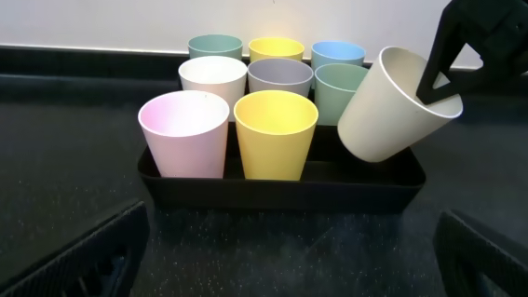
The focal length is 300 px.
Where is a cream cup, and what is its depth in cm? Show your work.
Pixel: (393, 106)
Endpoints: (363, 80), (419, 139)
Size in pixels = sqrt((419 - 363)**2 + (139 - 80)**2) = 81 px
Actual size ~ 7.0 cm
Distance from the camera = focal length * actual size / size in pixels = 300 * 7.0 / 81 = 25.9 cm
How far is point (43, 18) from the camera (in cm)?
49.7
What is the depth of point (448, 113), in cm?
24.6
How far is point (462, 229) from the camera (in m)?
0.08
